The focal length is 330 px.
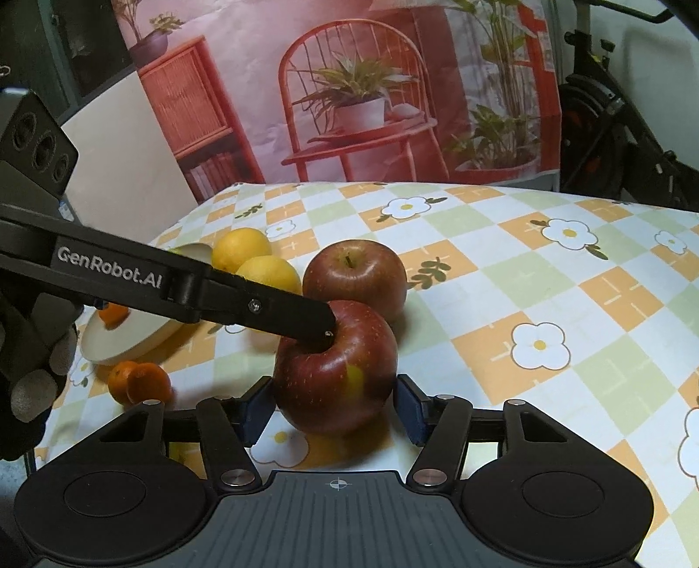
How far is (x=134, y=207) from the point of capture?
1.099 meters

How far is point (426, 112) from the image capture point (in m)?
0.794

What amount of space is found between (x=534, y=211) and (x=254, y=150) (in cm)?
74.6

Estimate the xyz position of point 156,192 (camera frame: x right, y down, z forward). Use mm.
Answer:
(-692, -437, 1081)

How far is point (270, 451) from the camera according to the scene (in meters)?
0.172

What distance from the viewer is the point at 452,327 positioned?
0.202 m

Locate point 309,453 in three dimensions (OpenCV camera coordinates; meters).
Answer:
(-0.014, 0.081, 0.166)

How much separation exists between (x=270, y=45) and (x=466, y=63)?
0.555 metres

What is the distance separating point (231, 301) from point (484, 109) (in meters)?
1.034

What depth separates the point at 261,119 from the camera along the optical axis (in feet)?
2.465

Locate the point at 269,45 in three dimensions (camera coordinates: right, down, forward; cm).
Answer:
(-16.6, -66.2, 62.4)

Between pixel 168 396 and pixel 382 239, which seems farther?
pixel 382 239

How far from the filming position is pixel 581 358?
0.492ft

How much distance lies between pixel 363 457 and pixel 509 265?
0.181m

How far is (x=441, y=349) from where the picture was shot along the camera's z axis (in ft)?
0.631

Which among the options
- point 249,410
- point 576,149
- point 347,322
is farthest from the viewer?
point 576,149

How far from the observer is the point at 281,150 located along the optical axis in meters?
0.817

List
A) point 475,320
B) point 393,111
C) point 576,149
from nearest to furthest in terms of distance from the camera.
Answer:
point 475,320
point 393,111
point 576,149

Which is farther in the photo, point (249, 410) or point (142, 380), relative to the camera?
point (142, 380)

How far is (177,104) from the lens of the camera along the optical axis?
672mm

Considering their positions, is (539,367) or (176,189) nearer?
(539,367)

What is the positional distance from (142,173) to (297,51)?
757 mm

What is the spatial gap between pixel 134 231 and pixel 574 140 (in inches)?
70.11
